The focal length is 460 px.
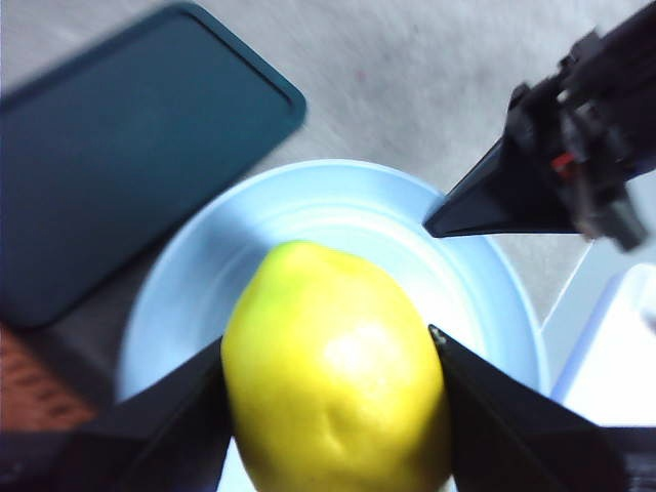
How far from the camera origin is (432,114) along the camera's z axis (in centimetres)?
42.7

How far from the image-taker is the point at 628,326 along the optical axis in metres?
0.380

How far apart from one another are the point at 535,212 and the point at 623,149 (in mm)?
51

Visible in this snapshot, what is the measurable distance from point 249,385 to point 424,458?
38 mm

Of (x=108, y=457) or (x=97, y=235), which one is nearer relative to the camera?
(x=108, y=457)

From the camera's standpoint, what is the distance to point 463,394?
0.100 meters

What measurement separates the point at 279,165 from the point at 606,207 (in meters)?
0.246

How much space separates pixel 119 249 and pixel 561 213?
271 millimetres

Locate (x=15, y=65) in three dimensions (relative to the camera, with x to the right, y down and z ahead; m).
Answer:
(-0.251, -0.143, 0.365)

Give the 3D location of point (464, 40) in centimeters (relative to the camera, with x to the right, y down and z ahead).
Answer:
(13.1, -20.9, 47.4)

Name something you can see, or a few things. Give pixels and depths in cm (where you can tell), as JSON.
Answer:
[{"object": "light blue plate", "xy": [195, 277]}, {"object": "lemon", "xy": [338, 375], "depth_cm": 9.0}]

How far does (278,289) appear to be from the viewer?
103 millimetres

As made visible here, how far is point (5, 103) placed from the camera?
34.6 centimetres

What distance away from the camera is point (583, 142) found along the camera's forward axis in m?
0.183

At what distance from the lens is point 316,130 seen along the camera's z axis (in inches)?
15.52

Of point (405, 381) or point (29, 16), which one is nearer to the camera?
point (405, 381)

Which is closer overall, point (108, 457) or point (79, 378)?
point (108, 457)

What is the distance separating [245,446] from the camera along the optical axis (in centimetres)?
9.8
